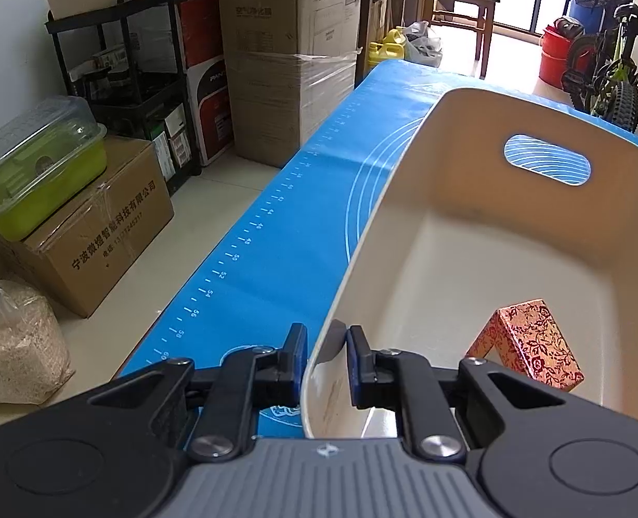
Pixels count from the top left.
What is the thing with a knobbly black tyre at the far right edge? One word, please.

Bicycle

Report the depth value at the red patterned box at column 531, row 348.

~16.9 centimeters

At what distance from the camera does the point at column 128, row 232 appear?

~83.0 centimeters

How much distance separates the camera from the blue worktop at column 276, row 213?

~33.5 centimeters

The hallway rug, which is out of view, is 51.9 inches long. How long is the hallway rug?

51.9 inches

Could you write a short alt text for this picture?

A black robot gripper grips the rim of a cream plastic bin holding a small red and gold box, on a blue mat in a cluttered room.

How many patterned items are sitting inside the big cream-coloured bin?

Just one

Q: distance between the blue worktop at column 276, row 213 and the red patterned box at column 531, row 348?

~23.4 centimeters

